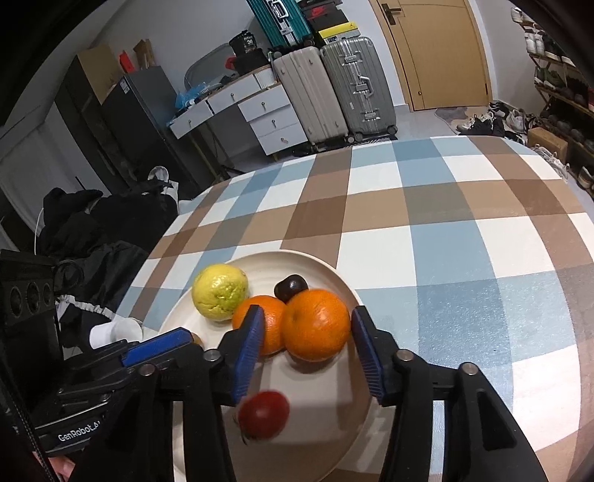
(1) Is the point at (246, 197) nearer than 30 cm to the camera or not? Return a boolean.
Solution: False
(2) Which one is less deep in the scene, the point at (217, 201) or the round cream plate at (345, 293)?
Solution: The round cream plate at (345, 293)
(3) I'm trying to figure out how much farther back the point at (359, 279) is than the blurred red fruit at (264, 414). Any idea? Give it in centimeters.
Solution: 6.8 cm
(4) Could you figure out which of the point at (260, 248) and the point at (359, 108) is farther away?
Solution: The point at (359, 108)
